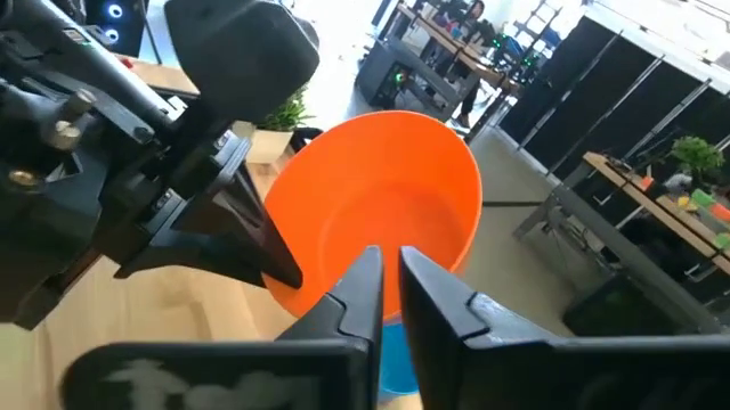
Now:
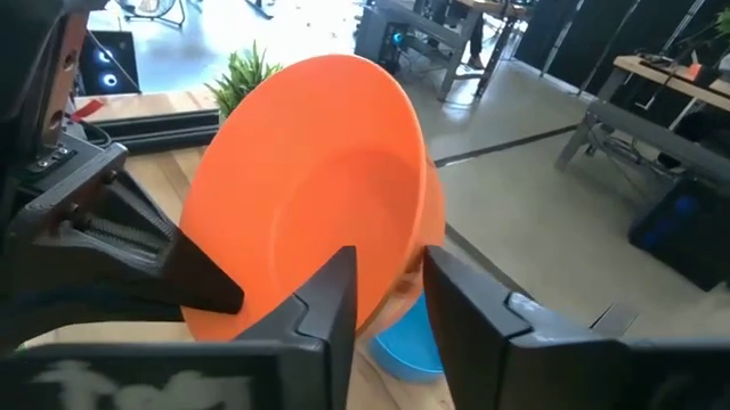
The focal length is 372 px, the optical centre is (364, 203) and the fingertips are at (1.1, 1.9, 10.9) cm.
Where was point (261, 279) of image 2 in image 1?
[312, 272]
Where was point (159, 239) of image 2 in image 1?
[257, 218]
